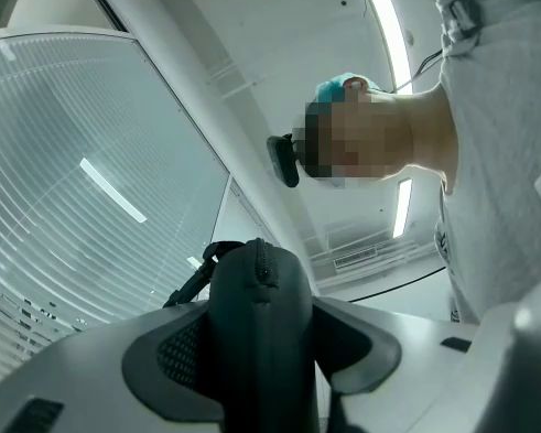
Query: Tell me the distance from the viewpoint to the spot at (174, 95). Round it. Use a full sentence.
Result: Looking through the camera, the spot at (174, 95) is about 0.73m away.
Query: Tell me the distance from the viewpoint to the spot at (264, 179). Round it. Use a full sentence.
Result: Looking through the camera, the spot at (264, 179) is about 1.99m away.
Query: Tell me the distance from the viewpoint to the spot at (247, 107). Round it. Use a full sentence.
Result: Looking through the camera, the spot at (247, 107) is about 1.59m away.
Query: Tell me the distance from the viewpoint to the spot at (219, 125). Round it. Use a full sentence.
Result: Looking through the camera, the spot at (219, 125) is about 1.19m away.
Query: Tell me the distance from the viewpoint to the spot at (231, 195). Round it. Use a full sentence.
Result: Looking through the camera, the spot at (231, 195) is about 1.11m away.
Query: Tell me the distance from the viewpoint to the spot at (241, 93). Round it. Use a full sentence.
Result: Looking through the camera, the spot at (241, 93) is about 1.48m away.
